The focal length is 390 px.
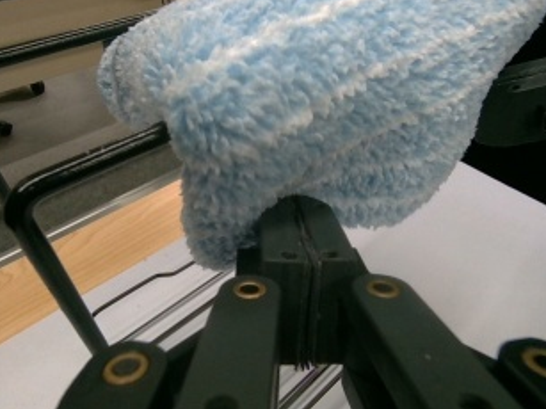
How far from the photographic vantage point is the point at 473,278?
386mm

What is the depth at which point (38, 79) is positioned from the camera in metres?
1.184

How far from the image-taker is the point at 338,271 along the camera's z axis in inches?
3.10

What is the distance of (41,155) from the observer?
4.640 feet

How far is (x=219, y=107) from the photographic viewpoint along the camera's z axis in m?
0.076

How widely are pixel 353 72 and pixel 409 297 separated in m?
0.048

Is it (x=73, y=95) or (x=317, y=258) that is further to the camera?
(x=73, y=95)

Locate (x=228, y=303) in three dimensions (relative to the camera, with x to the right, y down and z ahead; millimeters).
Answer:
(-8, 17, 67)

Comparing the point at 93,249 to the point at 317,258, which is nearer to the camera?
the point at 317,258

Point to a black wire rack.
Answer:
[20, 207]

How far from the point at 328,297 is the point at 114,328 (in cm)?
29.0

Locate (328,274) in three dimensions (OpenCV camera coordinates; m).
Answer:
(0.011, 0.014, 0.078)

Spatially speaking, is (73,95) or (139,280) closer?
(139,280)

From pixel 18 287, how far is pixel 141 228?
0.130 metres

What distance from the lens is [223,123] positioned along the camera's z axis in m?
0.077

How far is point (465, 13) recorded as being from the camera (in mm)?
92

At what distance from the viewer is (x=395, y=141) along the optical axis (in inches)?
3.87

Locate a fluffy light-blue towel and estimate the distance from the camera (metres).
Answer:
[319,91], 0.082 metres

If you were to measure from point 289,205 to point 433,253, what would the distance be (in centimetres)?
34.9
